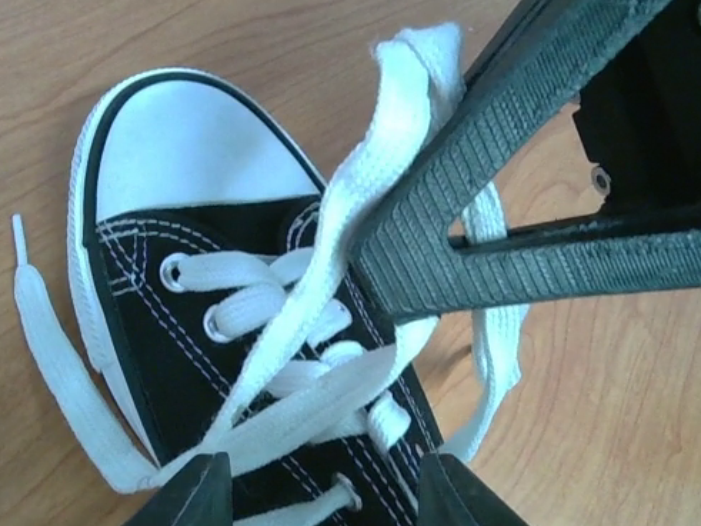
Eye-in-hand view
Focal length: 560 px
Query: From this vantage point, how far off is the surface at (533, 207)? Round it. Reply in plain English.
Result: I'd say 27 centimeters.
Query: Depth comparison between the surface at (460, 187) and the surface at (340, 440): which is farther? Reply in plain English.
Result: The more distant is the surface at (340, 440).
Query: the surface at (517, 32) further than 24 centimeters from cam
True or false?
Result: False
